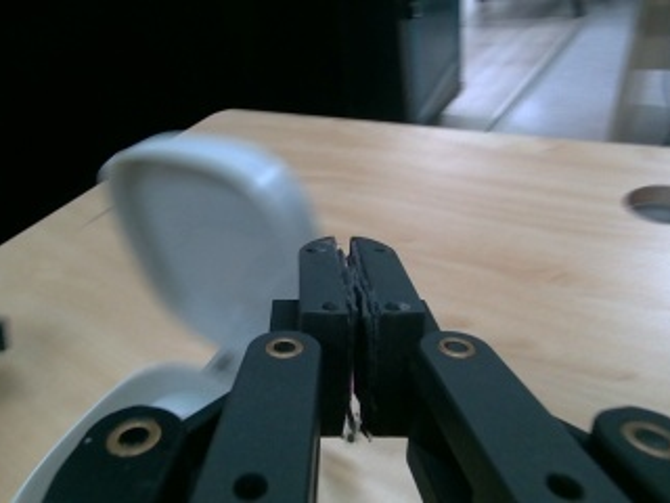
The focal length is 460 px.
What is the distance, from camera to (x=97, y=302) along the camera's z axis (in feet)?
1.219

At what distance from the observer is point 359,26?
133.6 centimetres

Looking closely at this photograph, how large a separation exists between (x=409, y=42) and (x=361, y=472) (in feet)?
4.776

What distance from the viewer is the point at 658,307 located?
27.2 cm

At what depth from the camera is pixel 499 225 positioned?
356 mm

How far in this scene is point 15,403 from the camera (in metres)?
0.299

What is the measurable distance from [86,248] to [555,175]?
0.444m

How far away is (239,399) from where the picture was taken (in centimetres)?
6.0

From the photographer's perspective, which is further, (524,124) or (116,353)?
(524,124)

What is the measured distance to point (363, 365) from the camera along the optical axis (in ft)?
0.269

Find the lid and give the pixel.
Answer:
(199, 237)

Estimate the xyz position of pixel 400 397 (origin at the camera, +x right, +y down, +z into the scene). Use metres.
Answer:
(0.011, 0.025, 0.080)

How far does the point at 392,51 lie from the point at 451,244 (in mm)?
1253

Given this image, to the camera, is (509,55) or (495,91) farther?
(509,55)

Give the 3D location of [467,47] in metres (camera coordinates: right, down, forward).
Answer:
(0.735, -1.136, 2.571)

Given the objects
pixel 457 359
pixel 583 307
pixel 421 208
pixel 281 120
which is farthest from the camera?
pixel 281 120

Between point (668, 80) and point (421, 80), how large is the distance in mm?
835

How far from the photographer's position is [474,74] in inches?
88.35
